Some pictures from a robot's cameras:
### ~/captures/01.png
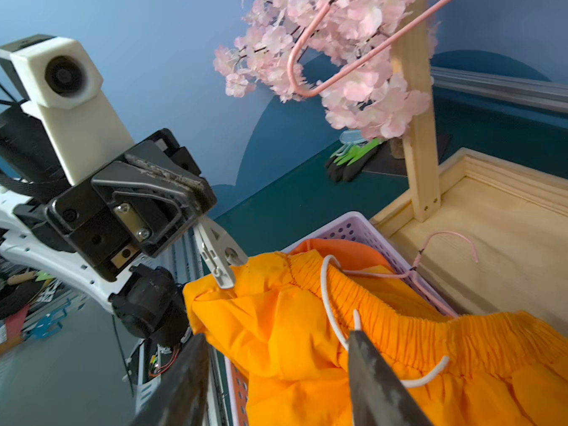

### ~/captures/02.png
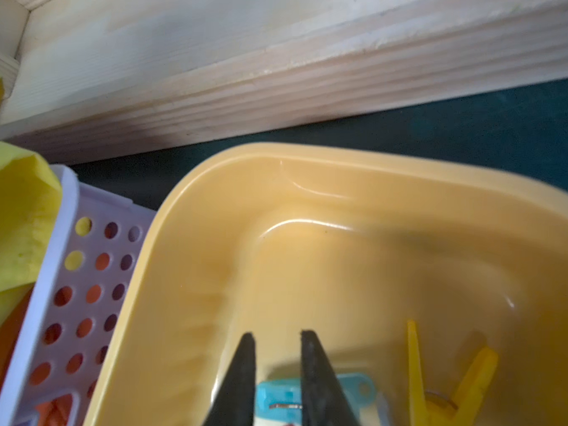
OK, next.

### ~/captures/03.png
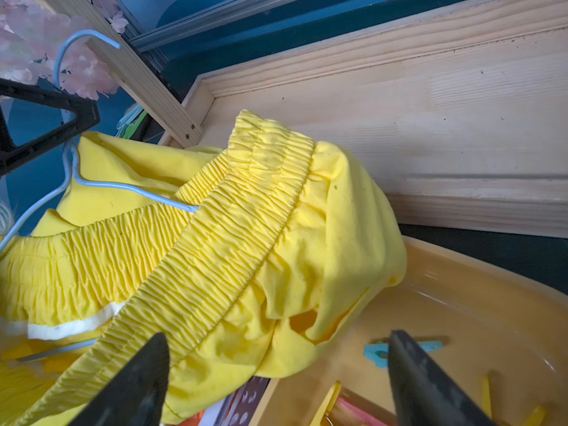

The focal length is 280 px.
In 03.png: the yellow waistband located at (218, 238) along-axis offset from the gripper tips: 67 millimetres.
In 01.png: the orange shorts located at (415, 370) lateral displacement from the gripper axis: Right 117 millimetres.
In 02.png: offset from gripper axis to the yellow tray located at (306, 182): Right 14 millimetres and up 36 millimetres.
